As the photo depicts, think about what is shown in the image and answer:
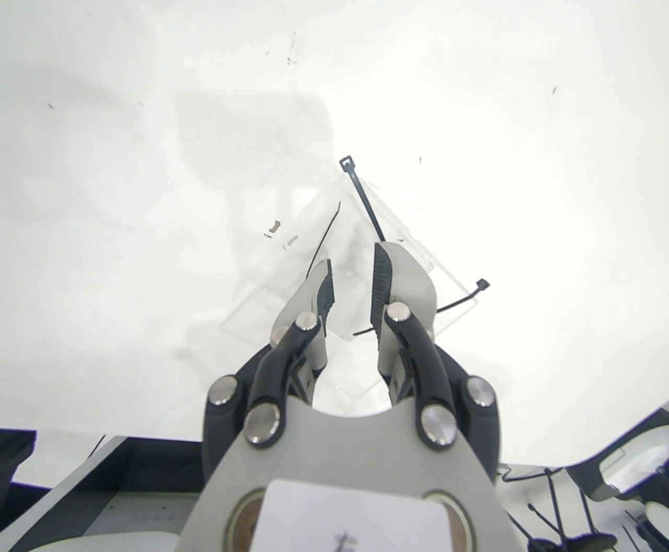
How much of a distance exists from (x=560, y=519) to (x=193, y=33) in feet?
12.681

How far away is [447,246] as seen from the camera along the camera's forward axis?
0.501ft

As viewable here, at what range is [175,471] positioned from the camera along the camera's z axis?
433 mm

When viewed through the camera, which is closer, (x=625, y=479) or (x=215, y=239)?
(x=215, y=239)

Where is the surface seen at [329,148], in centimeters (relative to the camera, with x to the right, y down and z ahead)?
(-1.3, -5.6, 11.8)

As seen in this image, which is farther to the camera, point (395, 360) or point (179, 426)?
point (179, 426)

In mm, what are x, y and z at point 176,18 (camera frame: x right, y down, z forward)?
(-70, -94, 91)

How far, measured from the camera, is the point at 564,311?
0.646ft

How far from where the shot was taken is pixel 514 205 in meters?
0.147

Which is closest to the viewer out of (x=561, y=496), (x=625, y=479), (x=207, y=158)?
(x=207, y=158)

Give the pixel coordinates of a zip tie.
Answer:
(363, 197)

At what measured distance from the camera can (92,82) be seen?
0.094 metres

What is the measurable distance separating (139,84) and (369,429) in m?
0.154

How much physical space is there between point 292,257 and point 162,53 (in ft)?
0.337

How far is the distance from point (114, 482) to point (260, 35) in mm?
648

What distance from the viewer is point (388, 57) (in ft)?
0.347

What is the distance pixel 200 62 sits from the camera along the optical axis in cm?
9.7

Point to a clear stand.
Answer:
(418, 246)

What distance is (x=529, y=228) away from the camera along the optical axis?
15.6 cm
